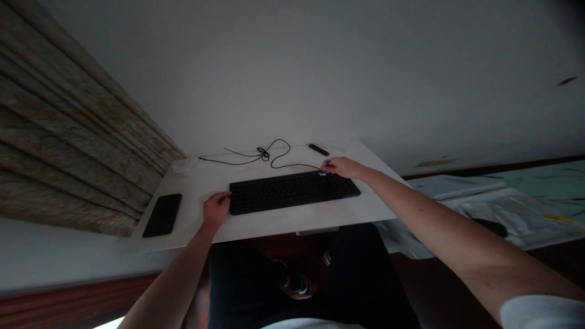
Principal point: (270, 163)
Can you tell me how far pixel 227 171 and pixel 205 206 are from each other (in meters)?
0.200

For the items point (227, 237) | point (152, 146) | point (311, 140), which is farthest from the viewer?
point (311, 140)

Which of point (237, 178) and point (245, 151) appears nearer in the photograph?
point (237, 178)

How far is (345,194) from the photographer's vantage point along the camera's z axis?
1.488 feet

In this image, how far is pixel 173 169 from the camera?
0.586 meters

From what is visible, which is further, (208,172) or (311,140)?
(311,140)

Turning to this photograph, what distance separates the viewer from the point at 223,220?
39.2cm

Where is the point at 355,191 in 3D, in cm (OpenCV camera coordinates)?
(27.4, 11.9, 45.8)

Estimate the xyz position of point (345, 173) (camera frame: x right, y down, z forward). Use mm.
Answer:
(204, 35, 384)

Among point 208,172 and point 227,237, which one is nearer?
point 227,237

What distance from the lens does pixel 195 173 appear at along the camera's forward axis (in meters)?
0.562

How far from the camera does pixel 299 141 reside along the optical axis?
655mm

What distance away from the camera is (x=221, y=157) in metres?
0.627

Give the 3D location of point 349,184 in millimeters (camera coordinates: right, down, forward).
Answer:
(265, 89, 474)

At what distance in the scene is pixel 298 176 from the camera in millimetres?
503

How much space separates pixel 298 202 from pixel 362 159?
0.362m

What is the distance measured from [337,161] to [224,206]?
35.9cm

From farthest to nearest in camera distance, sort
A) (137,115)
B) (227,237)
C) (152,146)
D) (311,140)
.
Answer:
(311,140) > (152,146) > (137,115) > (227,237)

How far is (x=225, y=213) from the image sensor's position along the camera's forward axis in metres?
0.395

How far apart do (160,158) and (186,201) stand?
10.39 inches

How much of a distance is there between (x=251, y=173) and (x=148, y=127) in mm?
405

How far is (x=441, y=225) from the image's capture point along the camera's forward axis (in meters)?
0.221

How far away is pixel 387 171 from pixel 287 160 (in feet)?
1.196
